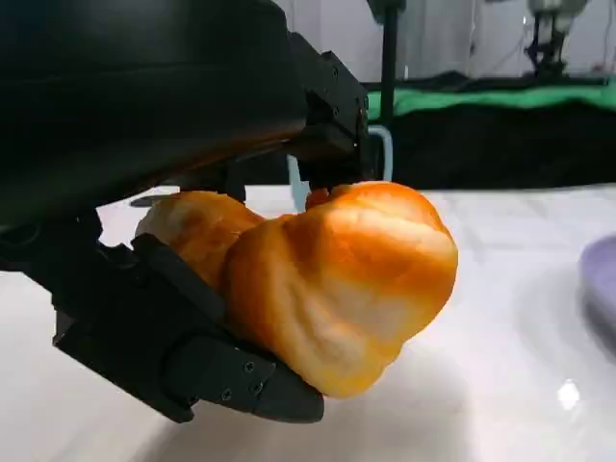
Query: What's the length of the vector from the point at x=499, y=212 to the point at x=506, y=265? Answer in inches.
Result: 5.9 in
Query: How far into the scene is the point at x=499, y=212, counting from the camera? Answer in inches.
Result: 17.0 in
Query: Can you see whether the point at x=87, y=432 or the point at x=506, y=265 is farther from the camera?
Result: The point at x=506, y=265
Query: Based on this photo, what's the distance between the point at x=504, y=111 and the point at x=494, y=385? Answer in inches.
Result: 22.5 in
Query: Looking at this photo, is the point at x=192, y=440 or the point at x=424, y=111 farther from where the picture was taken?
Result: The point at x=424, y=111
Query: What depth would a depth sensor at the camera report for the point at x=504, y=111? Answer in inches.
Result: 24.6 in
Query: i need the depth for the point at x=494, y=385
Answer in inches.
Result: 7.1 in
